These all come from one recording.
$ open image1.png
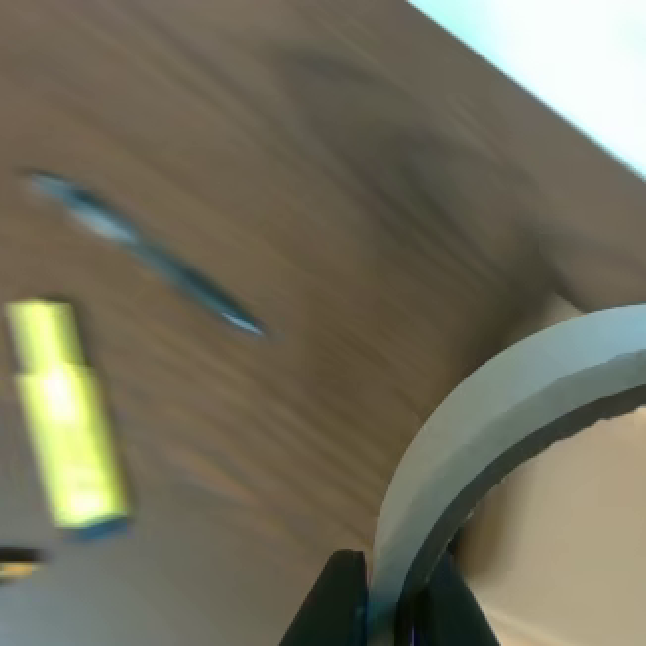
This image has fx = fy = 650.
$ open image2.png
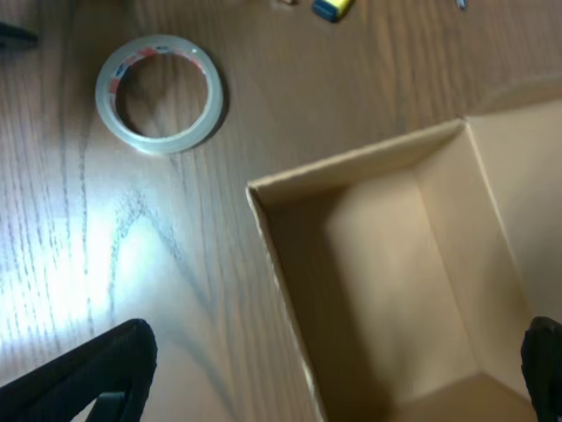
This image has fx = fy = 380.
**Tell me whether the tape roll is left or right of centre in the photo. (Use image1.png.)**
Right

